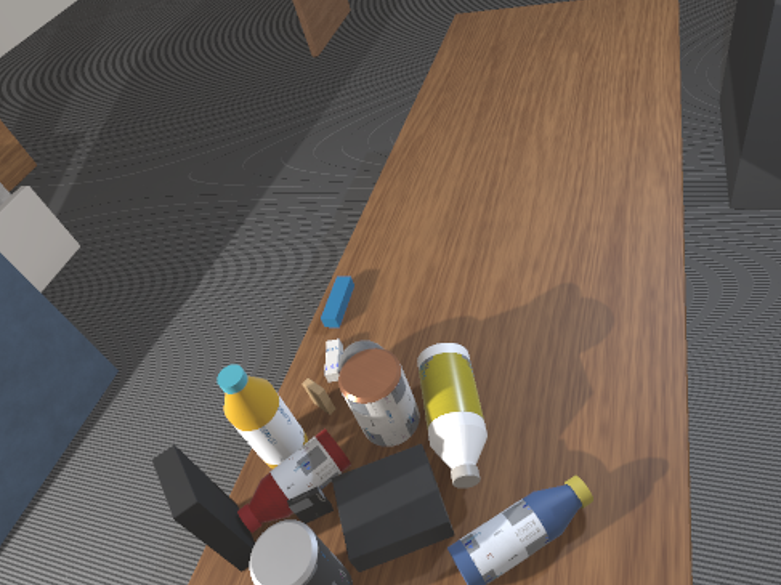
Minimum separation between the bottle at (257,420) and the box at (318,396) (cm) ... 3.6 cm
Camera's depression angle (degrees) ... 46°
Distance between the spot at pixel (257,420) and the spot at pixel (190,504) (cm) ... 12.1 cm
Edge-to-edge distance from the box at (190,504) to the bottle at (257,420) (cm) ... 5.7 cm
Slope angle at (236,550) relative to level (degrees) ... 90°
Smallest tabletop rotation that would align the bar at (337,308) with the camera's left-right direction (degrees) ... 76°
